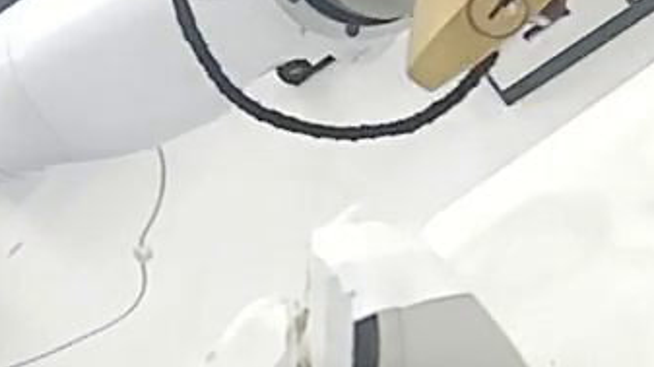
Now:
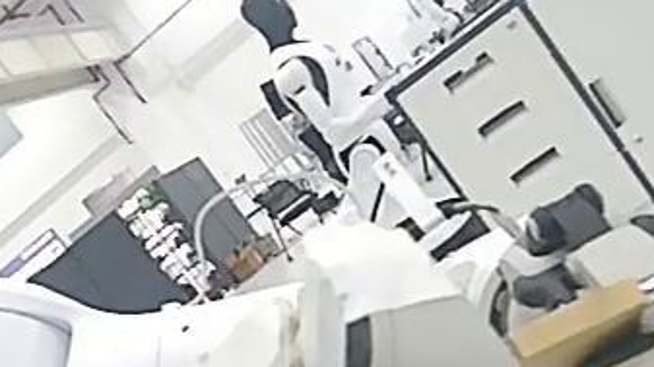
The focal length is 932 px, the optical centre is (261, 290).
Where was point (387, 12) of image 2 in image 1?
out of view
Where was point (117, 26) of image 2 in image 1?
out of view
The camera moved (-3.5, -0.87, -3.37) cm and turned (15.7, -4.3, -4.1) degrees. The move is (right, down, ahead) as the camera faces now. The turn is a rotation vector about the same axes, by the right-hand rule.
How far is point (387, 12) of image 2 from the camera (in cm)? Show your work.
Same point in image 1: out of view, so can't triangulate
Estimated depth ≈ 544.3 cm
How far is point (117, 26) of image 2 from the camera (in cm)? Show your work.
Same point in image 1: out of view, so can't triangulate
Estimated depth ≈ 550.6 cm
